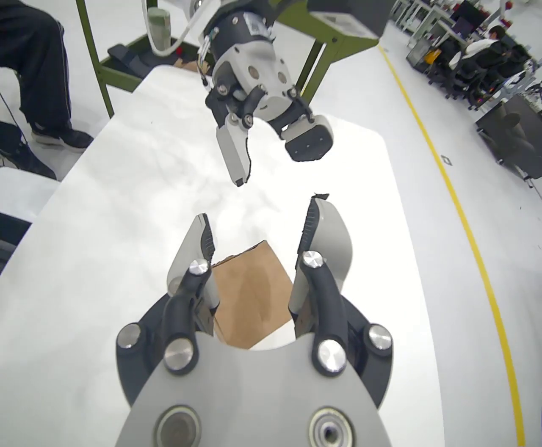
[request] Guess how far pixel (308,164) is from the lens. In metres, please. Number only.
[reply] 0.413
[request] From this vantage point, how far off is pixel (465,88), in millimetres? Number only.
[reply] 3048
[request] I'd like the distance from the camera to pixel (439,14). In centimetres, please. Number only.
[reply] 309.8
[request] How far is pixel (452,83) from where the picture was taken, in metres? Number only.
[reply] 3.007
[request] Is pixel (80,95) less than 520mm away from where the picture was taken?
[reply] no
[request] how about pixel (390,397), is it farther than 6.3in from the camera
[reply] yes
